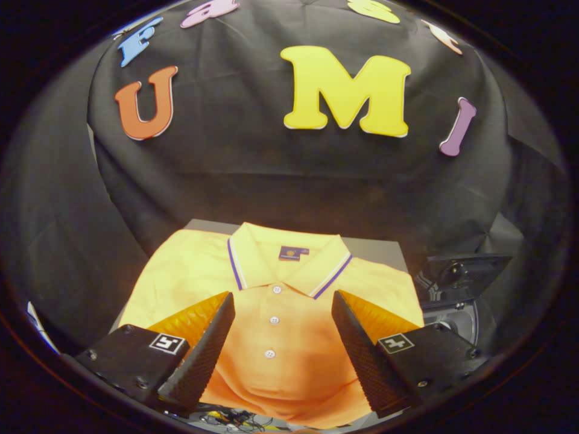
Operator: What distance separates the grey table at (377,248) from the spot at pixel (284,214)?
A) 25.0 cm
B) 45.0 cm
Robot: B) 45.0 cm
Operator: Depth-wise, which is further back, the grey table at (377,248) or the spot at pixel (316,101)?
A) the spot at pixel (316,101)
B) the grey table at (377,248)
Robot: A) the spot at pixel (316,101)
Operator: Tell me how far into the scene the spot at pixel (278,91) sits, measured from the camera.
A) 21.7 cm
B) 41.0 cm
Robot: B) 41.0 cm
Operator: Estimate the distance from the camera to the spot at pixel (284,214).
A) 34.2 cm
B) 8.2 cm
C) 69.8 cm
D) 16.8 cm
Robot: C) 69.8 cm
